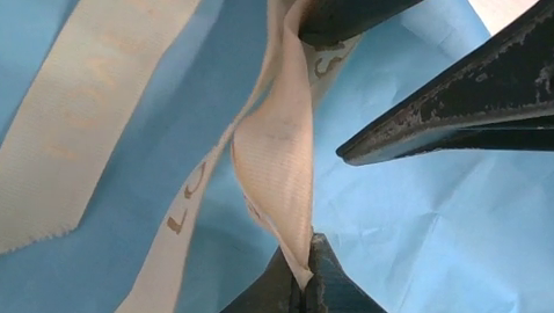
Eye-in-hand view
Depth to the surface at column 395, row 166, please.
6.9 inches
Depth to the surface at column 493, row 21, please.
8.3 inches
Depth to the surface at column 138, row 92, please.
5.9 inches
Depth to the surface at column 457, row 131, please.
4.9 inches
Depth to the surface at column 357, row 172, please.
6.8 inches
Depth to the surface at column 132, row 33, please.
5.7 inches
